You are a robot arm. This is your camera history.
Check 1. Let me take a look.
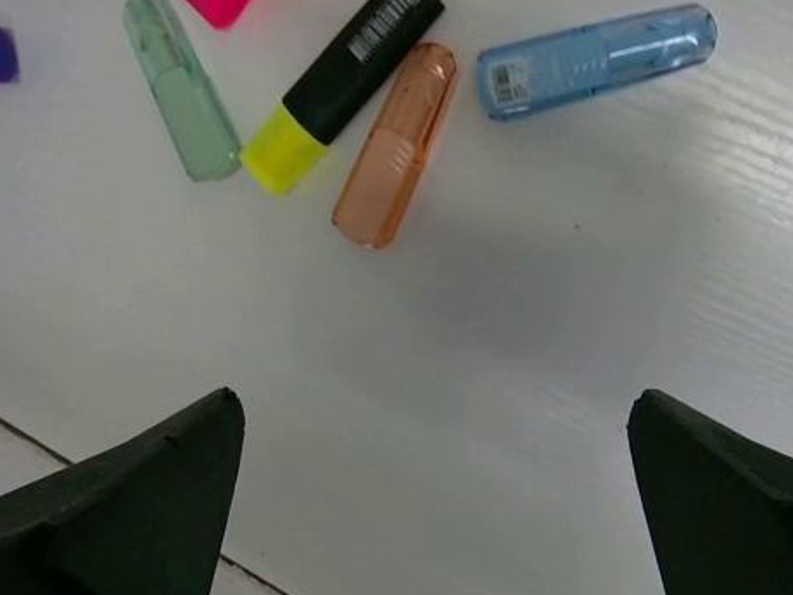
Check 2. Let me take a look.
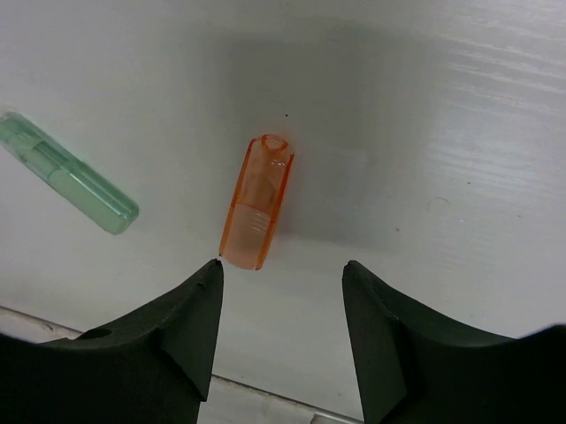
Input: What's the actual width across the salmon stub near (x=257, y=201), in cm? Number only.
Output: 2.4
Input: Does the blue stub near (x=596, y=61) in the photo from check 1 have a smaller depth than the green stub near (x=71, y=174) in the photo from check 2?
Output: no
